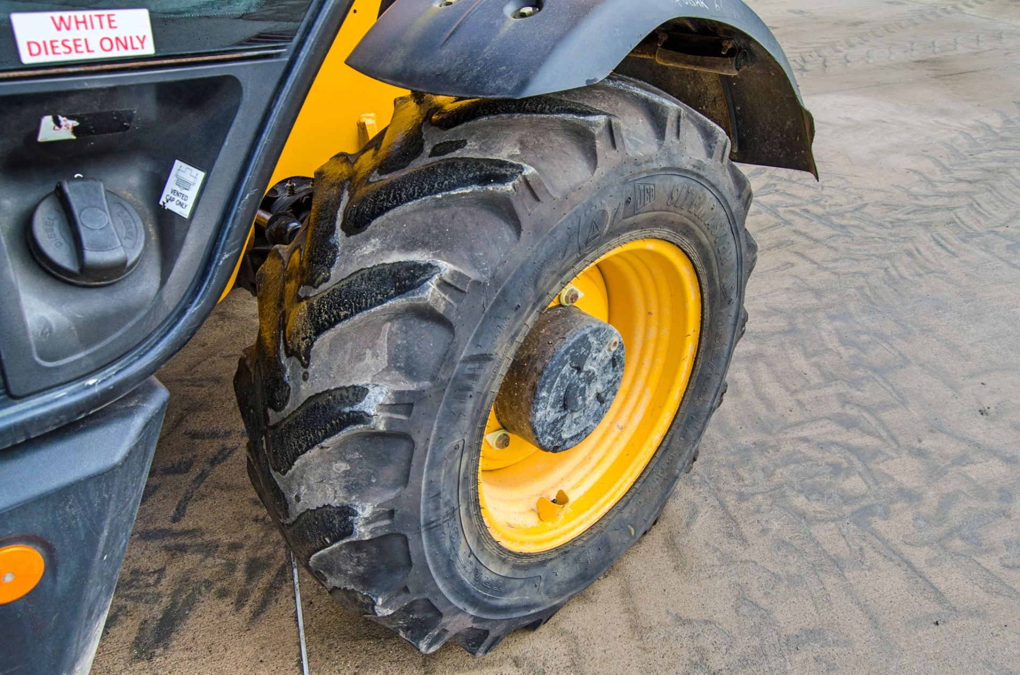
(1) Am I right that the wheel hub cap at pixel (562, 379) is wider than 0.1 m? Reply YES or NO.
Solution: YES
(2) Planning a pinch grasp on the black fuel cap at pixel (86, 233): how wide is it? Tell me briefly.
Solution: Just about 0.1 m.
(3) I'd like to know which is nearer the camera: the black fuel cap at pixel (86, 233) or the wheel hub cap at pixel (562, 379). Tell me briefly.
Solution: Going with the black fuel cap.
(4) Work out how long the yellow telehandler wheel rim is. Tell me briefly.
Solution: Roughly 0.6 m at its longest.
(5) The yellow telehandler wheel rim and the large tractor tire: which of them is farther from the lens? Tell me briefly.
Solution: I think the yellow telehandler wheel rim.
